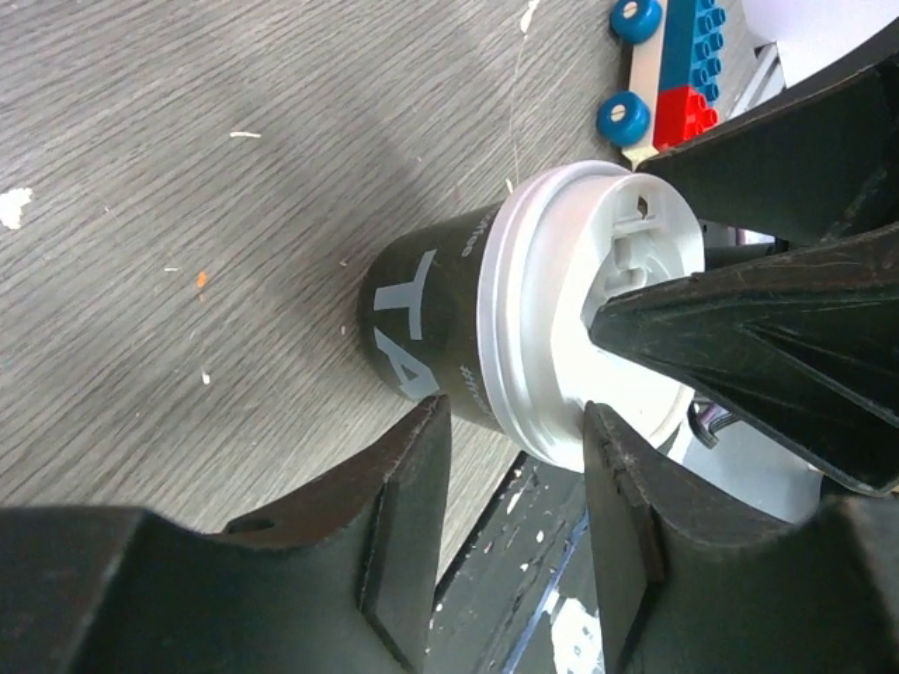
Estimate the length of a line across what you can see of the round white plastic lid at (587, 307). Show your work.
Actual size ≈ 8.3 cm
Edges: (574, 469), (600, 161)
Size in the image = √((600 - 574)² + (469 - 161)²) = 309 px
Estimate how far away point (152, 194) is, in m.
0.169
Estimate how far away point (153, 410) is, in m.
0.170
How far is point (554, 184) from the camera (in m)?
0.153
